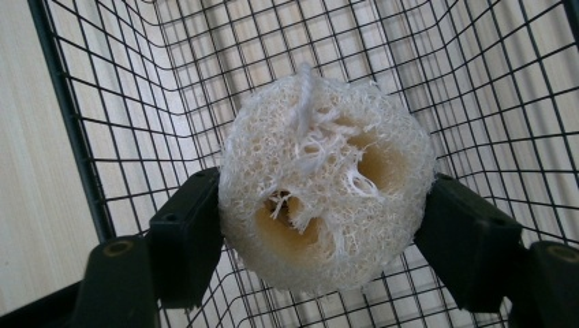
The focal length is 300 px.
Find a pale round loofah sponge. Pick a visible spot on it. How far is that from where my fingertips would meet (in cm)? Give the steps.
Where the fingertips would meet: at (312, 181), depth ≈ 11.2 cm
Pale round loofah sponge: at (327, 181), depth ≈ 6.8 cm
Forward = object depth − fingertip depth = 6.8 − 11.2 = -4.4 cm
Right of the fingertips ≈ 0.0 cm
Down from the fingertips ≈ -0.3 cm
Straight-line distance = √(forward² + right² + down²) = √((-4.4)² + 0.0² + (-0.3)²) = 4.4 cm
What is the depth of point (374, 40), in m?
0.159
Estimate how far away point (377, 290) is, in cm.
16.0
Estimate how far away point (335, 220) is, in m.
0.070
